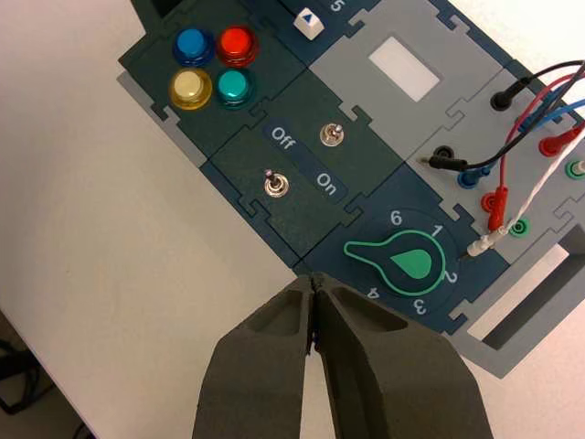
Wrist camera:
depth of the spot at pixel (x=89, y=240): 37 centimetres
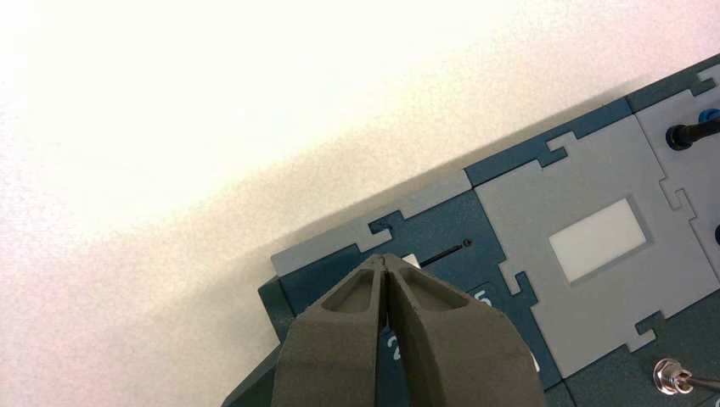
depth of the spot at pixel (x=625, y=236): 18 centimetres
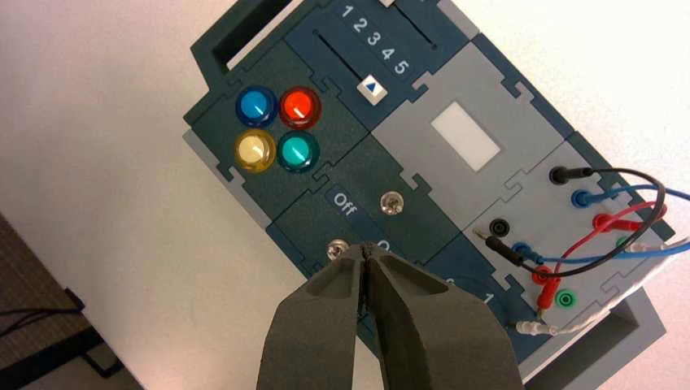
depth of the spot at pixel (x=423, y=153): 25 centimetres
